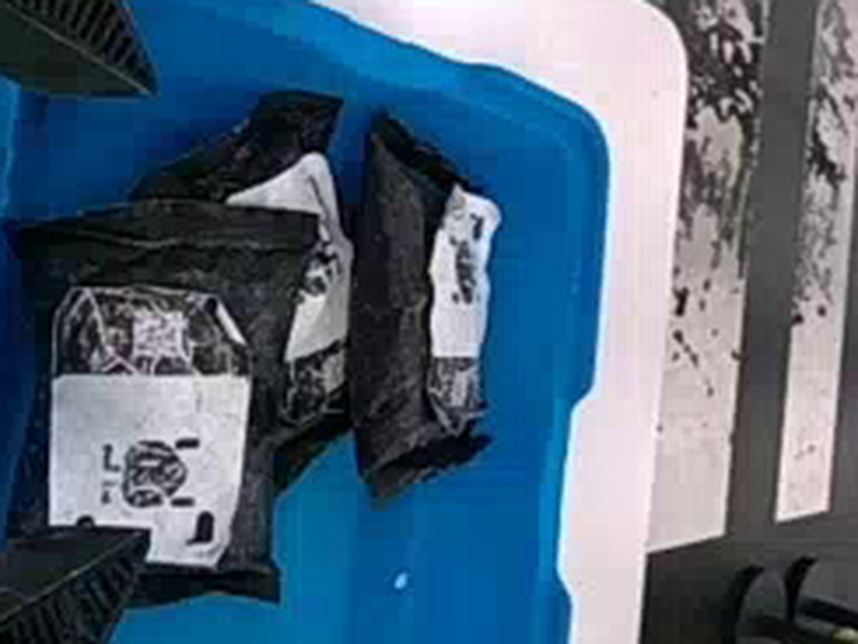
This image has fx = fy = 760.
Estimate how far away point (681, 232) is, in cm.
189.3
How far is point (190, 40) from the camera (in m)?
0.236
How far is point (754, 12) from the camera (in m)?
2.097
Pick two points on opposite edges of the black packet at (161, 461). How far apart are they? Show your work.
True size ~ 13.5 cm
Opposite edges: (160, 604), (164, 205)
Size in the image = sqrt((164 - 160)**2 + (604 - 205)**2) = 399 px
